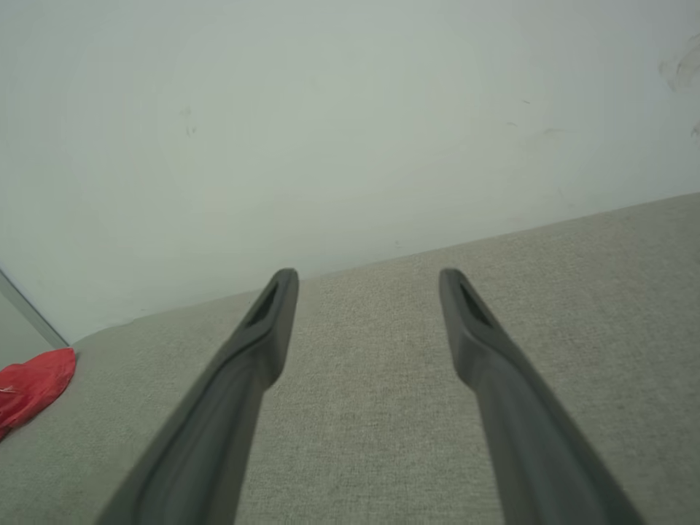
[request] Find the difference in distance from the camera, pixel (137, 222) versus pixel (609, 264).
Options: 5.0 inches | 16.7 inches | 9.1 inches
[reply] 16.7 inches
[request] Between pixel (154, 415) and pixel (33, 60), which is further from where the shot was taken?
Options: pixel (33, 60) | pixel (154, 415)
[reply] pixel (33, 60)
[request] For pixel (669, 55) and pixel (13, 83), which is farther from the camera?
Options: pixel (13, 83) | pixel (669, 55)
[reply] pixel (13, 83)
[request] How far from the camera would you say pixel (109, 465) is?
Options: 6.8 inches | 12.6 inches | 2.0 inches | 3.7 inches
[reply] 12.6 inches
